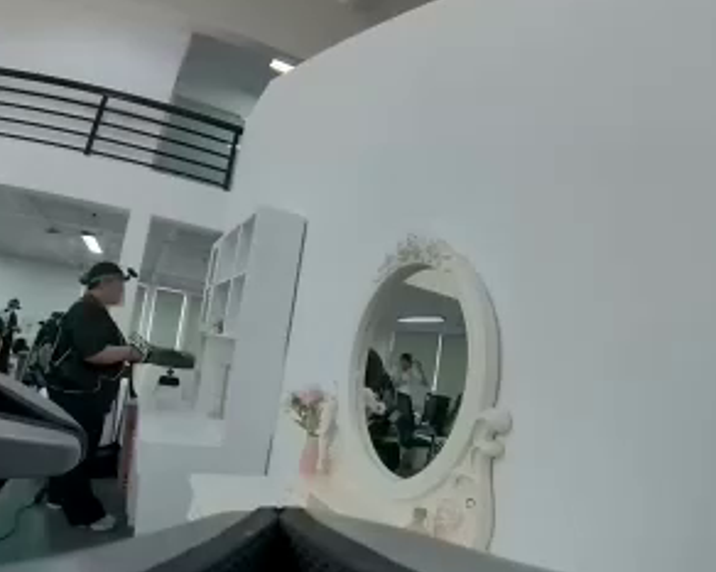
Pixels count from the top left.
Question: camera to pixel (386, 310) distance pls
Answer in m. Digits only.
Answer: 1.142

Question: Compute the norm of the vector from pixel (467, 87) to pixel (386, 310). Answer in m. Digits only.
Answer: 0.691

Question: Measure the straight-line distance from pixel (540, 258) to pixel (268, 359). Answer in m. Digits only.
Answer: 1.218

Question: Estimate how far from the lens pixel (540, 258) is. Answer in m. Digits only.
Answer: 0.746

